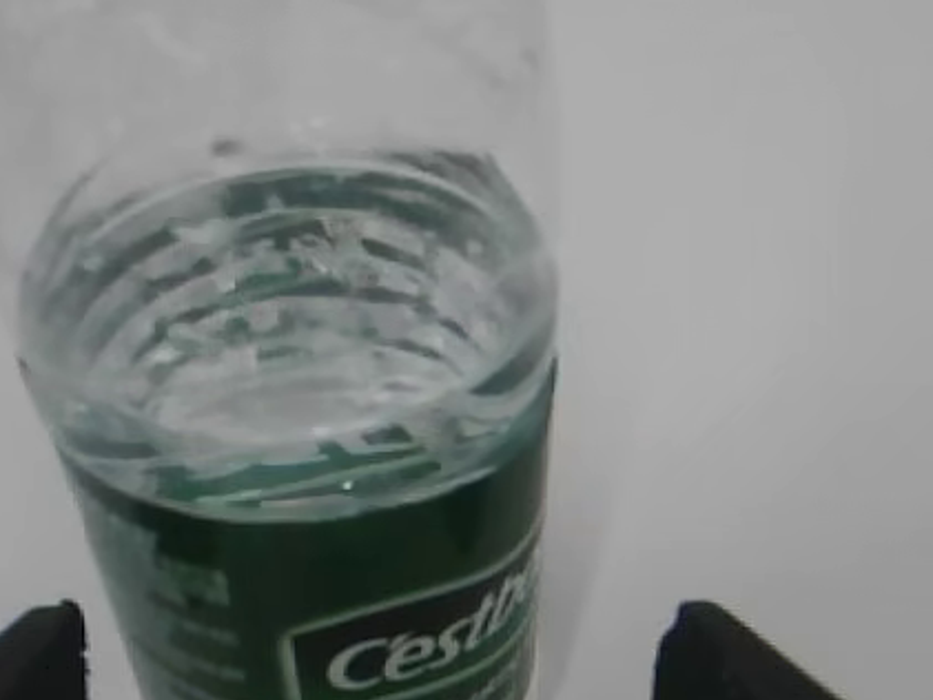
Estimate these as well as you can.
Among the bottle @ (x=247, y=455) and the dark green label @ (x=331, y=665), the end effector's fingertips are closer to the dark green label.
